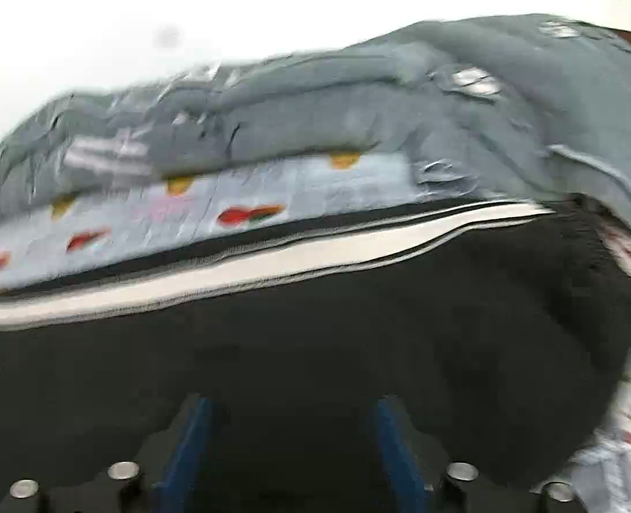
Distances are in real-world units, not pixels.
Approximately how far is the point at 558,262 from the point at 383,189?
0.841ft

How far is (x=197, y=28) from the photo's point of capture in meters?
0.634

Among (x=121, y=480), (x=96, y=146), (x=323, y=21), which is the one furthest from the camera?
(x=323, y=21)

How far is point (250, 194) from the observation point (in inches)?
18.29

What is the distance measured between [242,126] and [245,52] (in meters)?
0.345

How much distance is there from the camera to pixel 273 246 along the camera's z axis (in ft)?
0.938

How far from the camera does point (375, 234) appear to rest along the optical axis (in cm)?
27.3

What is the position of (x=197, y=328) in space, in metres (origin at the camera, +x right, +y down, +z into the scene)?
(-0.076, 0.045, 0.216)

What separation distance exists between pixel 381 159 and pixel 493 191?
0.151 m

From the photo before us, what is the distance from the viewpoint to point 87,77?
671mm

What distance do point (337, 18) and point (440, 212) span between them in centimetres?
58.4

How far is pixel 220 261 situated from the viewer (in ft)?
0.927

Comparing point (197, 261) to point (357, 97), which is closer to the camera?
point (197, 261)

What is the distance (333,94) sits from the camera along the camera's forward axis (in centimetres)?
43.2

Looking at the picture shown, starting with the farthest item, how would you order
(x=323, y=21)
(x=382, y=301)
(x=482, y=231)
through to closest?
(x=323, y=21) → (x=482, y=231) → (x=382, y=301)

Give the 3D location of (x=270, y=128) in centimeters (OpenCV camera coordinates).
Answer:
(-5.7, -17.4, 45.5)

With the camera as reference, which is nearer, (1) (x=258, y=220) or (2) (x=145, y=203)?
(1) (x=258, y=220)

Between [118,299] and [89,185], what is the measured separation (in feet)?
1.161

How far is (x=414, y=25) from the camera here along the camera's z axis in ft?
1.845

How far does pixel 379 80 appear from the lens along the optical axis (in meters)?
0.422

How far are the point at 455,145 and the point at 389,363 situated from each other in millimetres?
352

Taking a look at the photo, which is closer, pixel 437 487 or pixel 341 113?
pixel 437 487

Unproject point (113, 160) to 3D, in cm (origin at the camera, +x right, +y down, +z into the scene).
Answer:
(-30.0, -15.7, 46.6)
